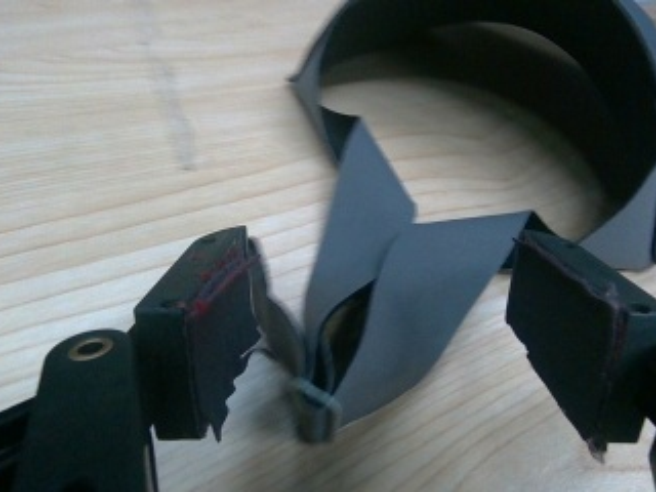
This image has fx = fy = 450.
Between the spot at (427,136) and the spot at (179,408), the one lying at greater depth is the spot at (427,136).
In camera coordinates, the spot at (550,247) has a depth of nine centimetres.
Looking through the camera, the spot at (499,58) is about twenty-two centimetres away.
From where the picture was taken, the spot at (76,62) is about twenty-one centimetres away.
The scene depth at the spot at (384,445) is eleven centimetres.
